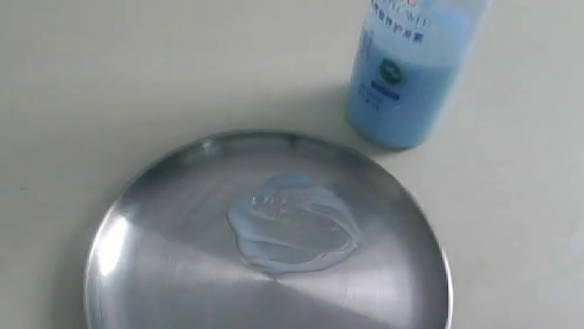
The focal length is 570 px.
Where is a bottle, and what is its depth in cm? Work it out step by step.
Location: (415, 37)
Opposite edges: (361, 38), (453, 79)
Size in pixels = √((453 - 361)² + (79 - 38)²) = 101 px
Physical size ≈ 7.7 cm
Depth = focal length · physical size / size in pixels = 570 · 7.7 / 101 = 43.5 cm
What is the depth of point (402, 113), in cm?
45.9
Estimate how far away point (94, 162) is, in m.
0.448
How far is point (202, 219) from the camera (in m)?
0.436
